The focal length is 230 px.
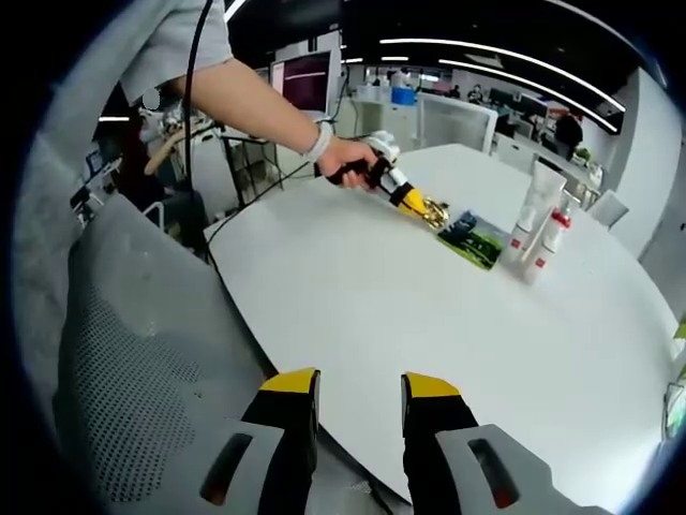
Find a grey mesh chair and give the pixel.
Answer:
[118, 365]

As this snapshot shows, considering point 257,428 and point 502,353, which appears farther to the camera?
point 502,353

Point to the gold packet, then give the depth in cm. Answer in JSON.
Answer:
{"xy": [433, 214], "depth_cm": 39.0}

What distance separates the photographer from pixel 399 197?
388 millimetres

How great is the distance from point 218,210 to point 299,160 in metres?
0.88

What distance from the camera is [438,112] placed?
932mm

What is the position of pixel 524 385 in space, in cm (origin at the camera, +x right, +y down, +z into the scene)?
(20.7, 14.4, 19.6)

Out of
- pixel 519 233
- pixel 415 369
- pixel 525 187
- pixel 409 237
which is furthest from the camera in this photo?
pixel 525 187

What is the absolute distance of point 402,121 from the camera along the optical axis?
2313 mm

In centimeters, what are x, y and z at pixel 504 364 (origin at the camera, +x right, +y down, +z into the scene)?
(18.2, 11.8, 22.1)

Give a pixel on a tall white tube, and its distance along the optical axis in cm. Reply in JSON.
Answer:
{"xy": [540, 196], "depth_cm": 25.8}

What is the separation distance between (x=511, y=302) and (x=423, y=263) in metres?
0.15

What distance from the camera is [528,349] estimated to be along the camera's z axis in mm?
231

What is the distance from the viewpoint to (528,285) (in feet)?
1.01

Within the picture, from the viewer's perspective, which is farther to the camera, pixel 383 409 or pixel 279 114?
pixel 279 114

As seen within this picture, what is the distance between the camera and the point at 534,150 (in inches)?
58.40

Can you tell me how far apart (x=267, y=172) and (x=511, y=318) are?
224.4 centimetres

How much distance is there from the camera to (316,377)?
0.10 m

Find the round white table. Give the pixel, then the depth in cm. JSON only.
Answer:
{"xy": [354, 290], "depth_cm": 30.4}

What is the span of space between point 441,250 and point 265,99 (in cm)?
36.5

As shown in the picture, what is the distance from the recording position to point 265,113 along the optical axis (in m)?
0.25
